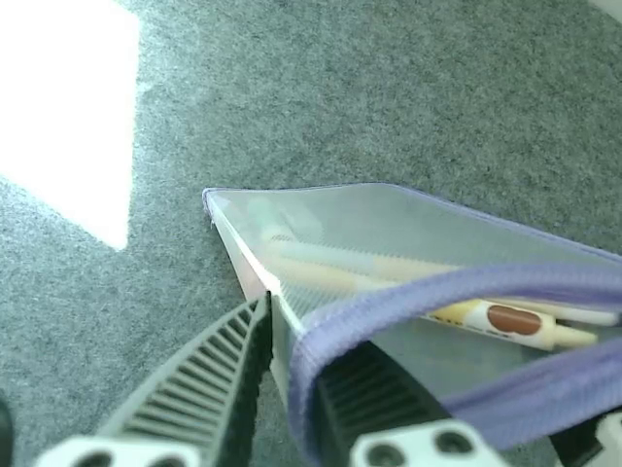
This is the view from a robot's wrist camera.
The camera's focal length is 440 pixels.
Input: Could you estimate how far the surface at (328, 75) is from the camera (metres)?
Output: 0.328 metres
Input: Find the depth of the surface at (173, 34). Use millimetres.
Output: 310 millimetres
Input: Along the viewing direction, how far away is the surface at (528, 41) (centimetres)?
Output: 37.6 centimetres
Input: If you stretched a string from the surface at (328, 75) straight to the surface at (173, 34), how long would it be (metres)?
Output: 0.113 metres
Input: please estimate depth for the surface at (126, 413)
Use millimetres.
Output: 83 millimetres
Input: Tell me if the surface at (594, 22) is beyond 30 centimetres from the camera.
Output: yes
